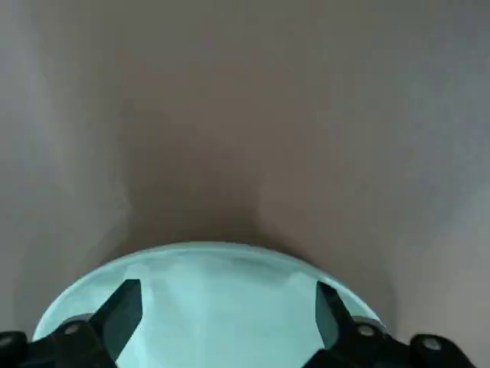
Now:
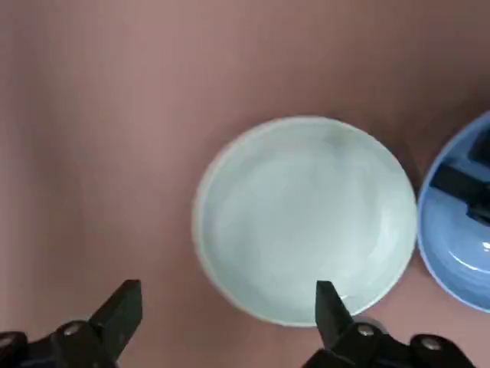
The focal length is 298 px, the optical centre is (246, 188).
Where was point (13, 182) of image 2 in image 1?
[115, 52]
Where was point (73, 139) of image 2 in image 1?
out of view
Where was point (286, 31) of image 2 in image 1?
out of view
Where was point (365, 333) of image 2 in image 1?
on the gripper
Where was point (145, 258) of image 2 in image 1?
[423, 231]
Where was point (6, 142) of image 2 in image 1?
out of view
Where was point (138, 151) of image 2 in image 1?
out of view
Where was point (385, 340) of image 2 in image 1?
on the gripper
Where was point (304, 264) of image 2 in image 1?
out of view
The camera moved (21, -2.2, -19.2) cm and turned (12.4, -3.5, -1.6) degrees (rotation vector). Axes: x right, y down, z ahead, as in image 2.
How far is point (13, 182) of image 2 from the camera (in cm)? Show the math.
Same point in image 1: (115, 52)
Lens distortion: small
Without the rotation = (115, 52) rotated by (-12.4, 3.5, 1.6) degrees = (147, 123)
Disparity in x = 147 − 13 = 134 px
Pixels from centre = 147 − 246 = -99 px
Depth = (focal length × move right − pixels from centre × move ahead) ÷ disparity = (298 × 21 − (-99) × (-19.2)) ÷ 134 = (6258 − 1900.8) ÷ 134 = 4357.2 ÷ 134 = 32.5 cm
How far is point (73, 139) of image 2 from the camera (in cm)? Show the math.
Same point in image 1: out of view, so can't triangulate
Depth by eye ≈ 30.3 cm
